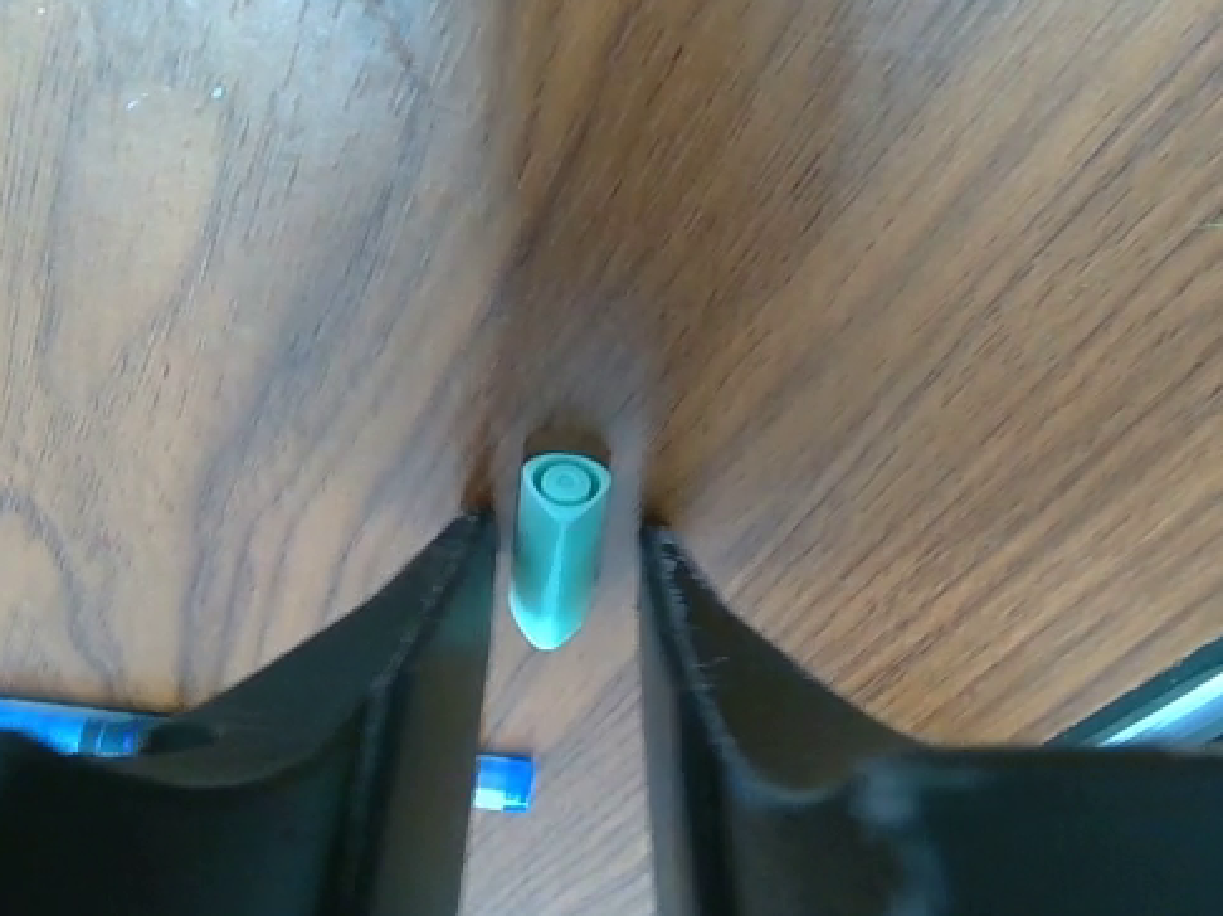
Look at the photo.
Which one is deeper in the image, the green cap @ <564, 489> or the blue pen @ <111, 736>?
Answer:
blue pen
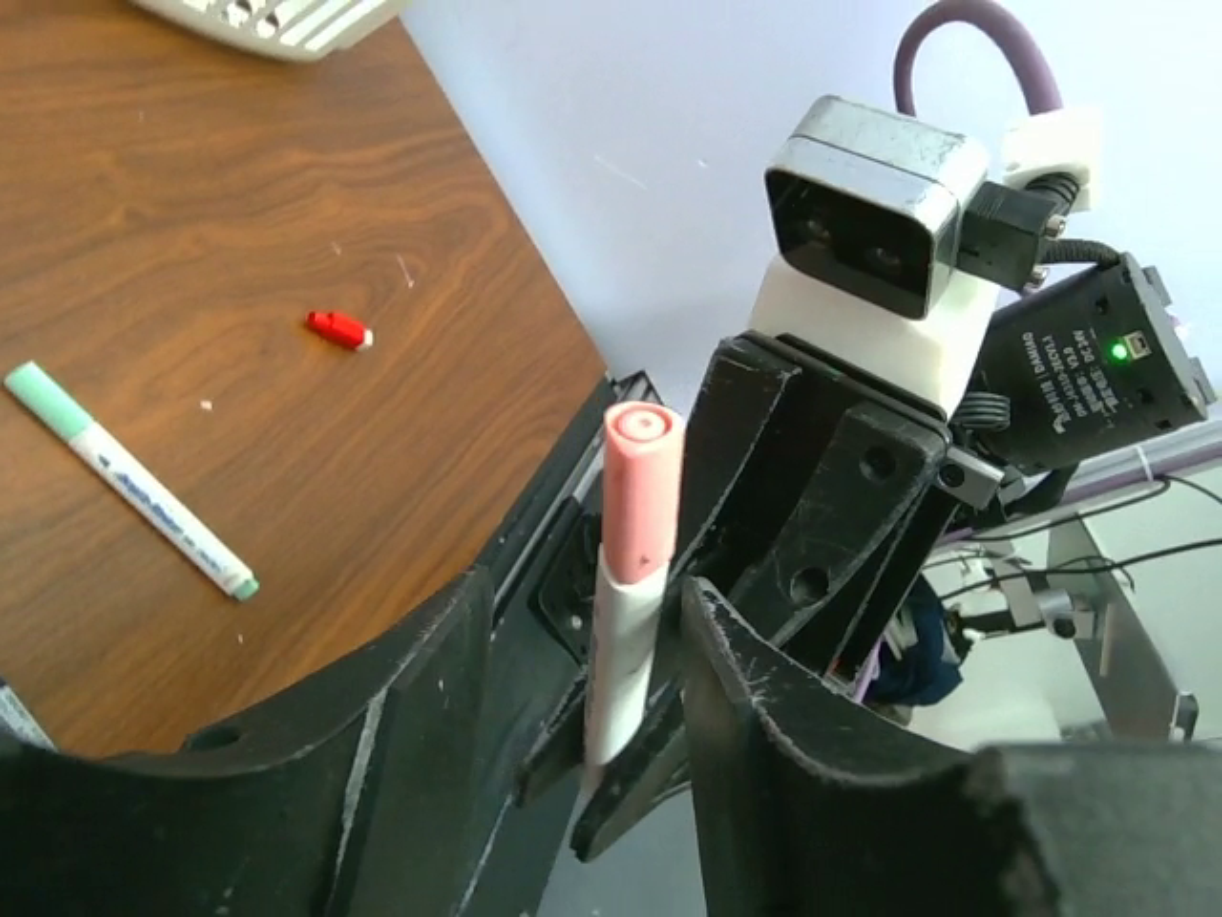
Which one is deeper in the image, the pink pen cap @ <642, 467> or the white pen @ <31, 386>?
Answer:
white pen
